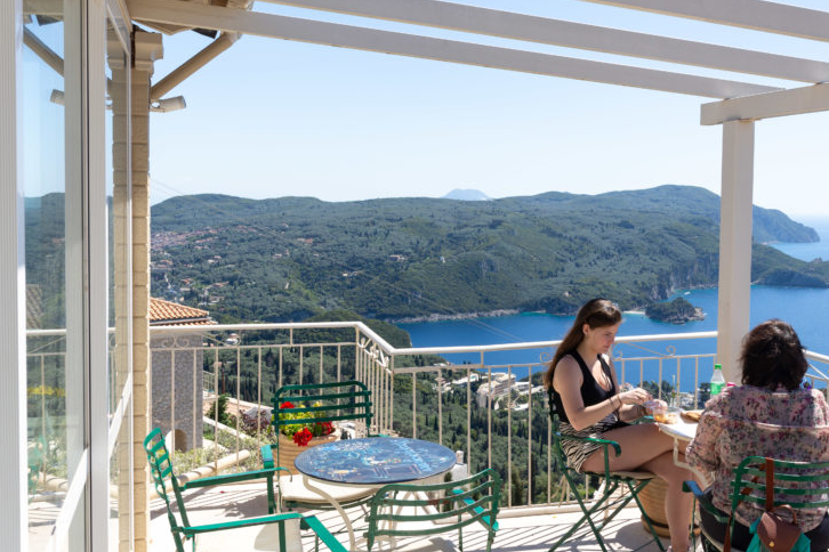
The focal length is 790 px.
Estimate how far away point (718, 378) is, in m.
4.168
